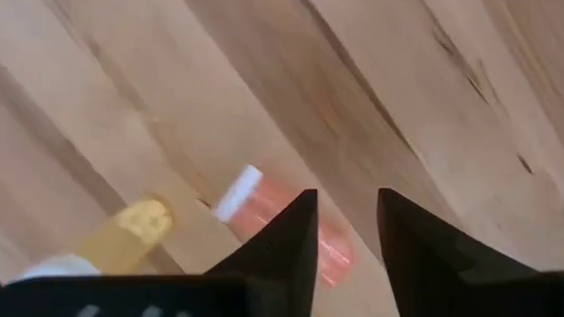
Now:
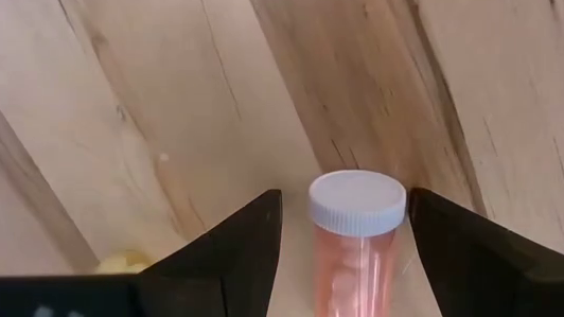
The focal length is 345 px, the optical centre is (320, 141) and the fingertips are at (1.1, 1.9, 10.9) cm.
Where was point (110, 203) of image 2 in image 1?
[126, 161]
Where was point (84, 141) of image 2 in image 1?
[101, 122]
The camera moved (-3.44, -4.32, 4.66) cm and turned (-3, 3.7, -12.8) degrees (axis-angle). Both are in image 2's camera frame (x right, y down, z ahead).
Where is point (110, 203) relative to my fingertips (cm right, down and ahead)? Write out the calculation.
Same point in image 1: (126, 161)
Lens distortion: small
Without the rotation = (126, 161) rotated by (3, -3.7, 12.8) degrees = (98, 96)
Disparity in y = 96 - 203 = -107 px
Pixels from centre = 96 - 141 = -45 px
Depth = (focal length * move down - pixels from centre * move ahead) / disparity = (345 * (-4.32) - (-45) * 4.66) / (-107) = (-1490.4 - (-209.7)) / (-107) = -1280.7 / (-107) = 12.0 cm
Right of the camera = (x - centre x) * depth / focal length = (110 - 320) * 12.0 / 345 = -7.3 cm
Down from the camera = (y - centre y) * depth / focal length = (203 - 141) * 12.0 / 345 = 2.2 cm
From the fingertips = (right, down, depth) - fingertips = (-7.3, 2.2, 12.0) - (1.1, 1.9, 10.9) = (-8.4, 0.3, 1.1) cm
Between the fingers? no
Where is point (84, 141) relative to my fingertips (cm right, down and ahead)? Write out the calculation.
Same point in image 1: (101, 122)
Lens distortion: small
Without the rotation = (101, 122) rotated by (3, -3.7, 12.8) degrees = (79, 49)
Disparity in y = 49 - 141 = -92 px
Pixels from centre = 49 - 141 = -92 px
Depth = (focal length * move down - pixels from centre * move ahead) / disparity = (345 * (-4.32) - (-92) * 4.66) / (-92) = (-1490.4 - (-428.72)) / (-92) = -1061.68 / (-92) = 11.5 cm
Right of the camera = (x - centre x) * depth / focal length = (84 - 320) * 11.5 / 345 = -7.9 cm
Down from the camera = (y - centre y) * depth / focal length = (141 - 141) * 11.5 / 345 = 0.0 cm
From the fingertips = (right, down, depth) - fingertips = (-7.9, 0.0, 11.5) - (1.1, 1.9, 10.9) = (-9.0, -1.9, 0.6) cm
Between the fingers? no
